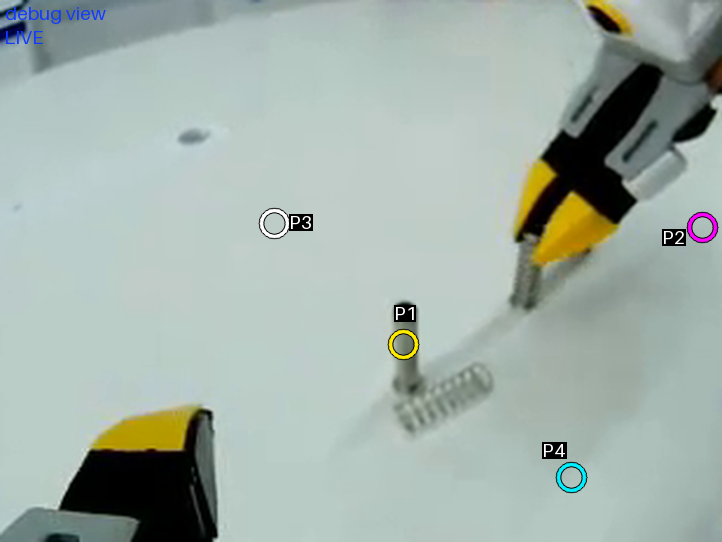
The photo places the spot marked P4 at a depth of 20.9 cm.
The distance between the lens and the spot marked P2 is 34.2 cm.
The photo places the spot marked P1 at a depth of 23.5 cm.
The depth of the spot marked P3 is 38.4 cm.
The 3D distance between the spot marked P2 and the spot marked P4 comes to 26.5 cm.
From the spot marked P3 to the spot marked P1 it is 18.7 cm.
